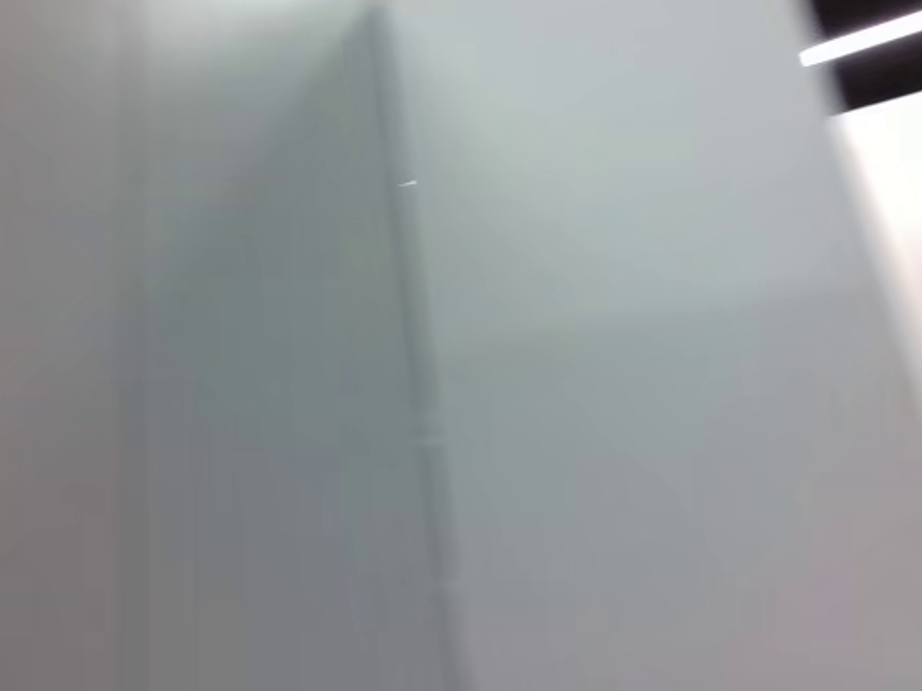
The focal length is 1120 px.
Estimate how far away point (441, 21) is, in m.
1.183
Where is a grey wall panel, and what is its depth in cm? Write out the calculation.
Pixel: (579, 362)
Edges: (418, 330), (876, 274)
Size in pixels = √((876 - 418)² + (330 - 274)²) = 461 px
True size ≈ 39.2 cm
Depth = focal length · true size / size in pixels = 1120 · 39.2 / 461 = 95.2 cm
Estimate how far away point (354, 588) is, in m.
0.886
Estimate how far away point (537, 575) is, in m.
0.925
